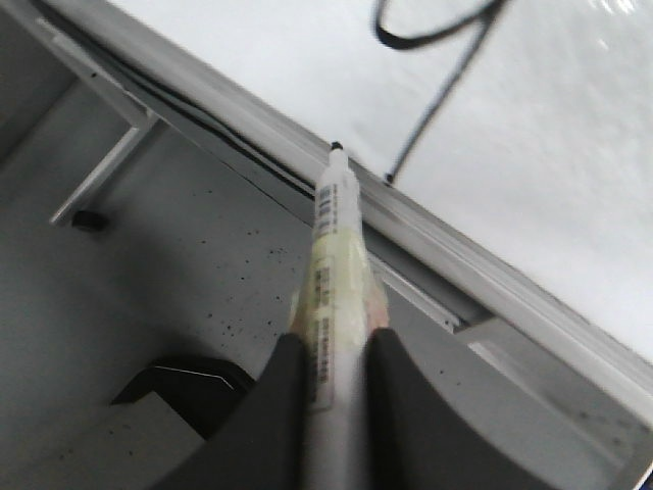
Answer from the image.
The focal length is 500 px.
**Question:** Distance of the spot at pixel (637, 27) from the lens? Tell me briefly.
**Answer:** Estimated at 13.4 centimeters.

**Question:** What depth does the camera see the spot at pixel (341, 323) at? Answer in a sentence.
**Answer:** That's 11.1 centimeters.

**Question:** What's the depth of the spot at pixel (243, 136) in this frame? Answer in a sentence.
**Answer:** It's roughly 22.9 centimeters from the lens.

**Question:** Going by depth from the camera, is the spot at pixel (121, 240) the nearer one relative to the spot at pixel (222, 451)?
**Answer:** No

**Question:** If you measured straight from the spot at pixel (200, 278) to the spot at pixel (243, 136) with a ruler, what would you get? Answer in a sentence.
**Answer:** The distance is about 90.9 centimeters.

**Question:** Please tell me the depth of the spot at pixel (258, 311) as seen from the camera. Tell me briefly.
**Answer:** About 106.0 centimeters.

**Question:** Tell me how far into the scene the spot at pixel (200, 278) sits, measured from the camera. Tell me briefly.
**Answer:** Depth: 109.3 centimeters.

